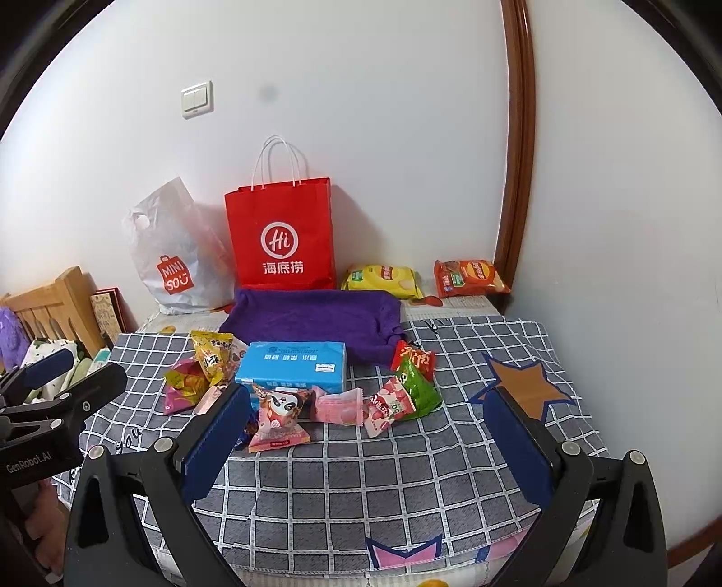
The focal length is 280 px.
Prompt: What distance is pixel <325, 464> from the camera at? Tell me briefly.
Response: About 28.7 cm from the camera.

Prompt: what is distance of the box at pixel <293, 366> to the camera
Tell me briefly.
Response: Around 37.1 cm.

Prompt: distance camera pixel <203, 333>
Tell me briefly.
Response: Around 37.9 cm.

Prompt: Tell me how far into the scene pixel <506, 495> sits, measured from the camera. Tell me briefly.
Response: Maybe 23.7 cm.

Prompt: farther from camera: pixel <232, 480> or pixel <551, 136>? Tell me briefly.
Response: Pixel <551, 136> is the farther one.

